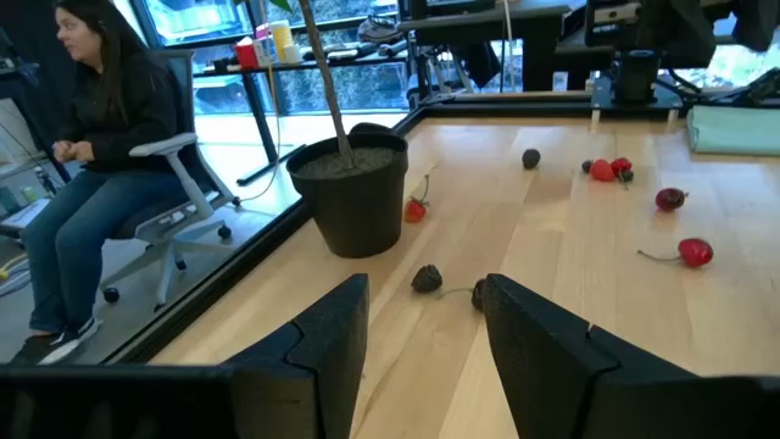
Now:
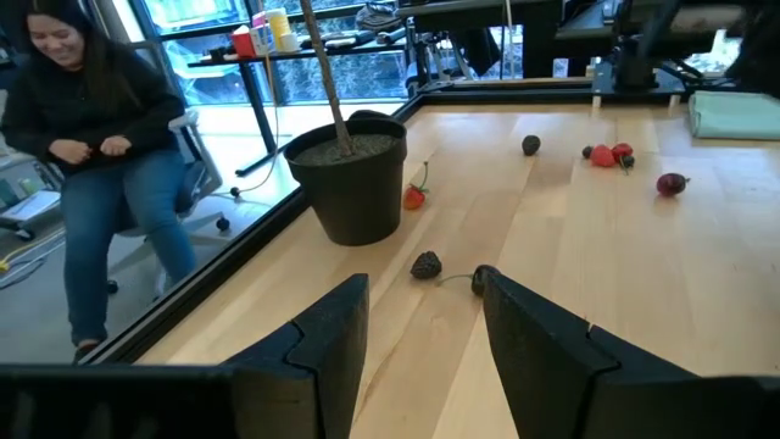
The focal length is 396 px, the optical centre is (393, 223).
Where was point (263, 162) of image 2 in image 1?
[264, 172]
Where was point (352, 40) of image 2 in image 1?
[354, 52]
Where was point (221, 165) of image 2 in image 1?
[222, 174]
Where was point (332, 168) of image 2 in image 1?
[334, 182]
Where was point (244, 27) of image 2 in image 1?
[247, 38]
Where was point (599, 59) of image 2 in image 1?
[598, 73]
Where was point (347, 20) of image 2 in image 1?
[350, 31]
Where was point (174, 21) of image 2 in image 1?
[178, 32]
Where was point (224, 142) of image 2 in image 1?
[226, 151]
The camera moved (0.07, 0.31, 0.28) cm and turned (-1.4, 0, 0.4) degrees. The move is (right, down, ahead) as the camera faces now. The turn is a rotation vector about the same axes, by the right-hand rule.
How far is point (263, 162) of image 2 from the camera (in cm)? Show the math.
Same point in image 1: (264, 172)
Lens distortion: small
With the camera's turn undone = (264, 172) rotated by (1.4, 0, -0.4) degrees = (263, 163)
Shift in y = 163 − 162 = 1 px, too small to triangulate
Depth ≈ 265.7 cm
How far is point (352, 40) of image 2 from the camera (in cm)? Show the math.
Same point in image 1: (354, 52)
Lens distortion: small
With the camera's turn undone = (354, 52) rotated by (1.4, 0, -0.4) degrees = (352, 41)
Shift in y = 41 − 40 = 1 px, too small to triangulate
Depth ≈ 207.4 cm
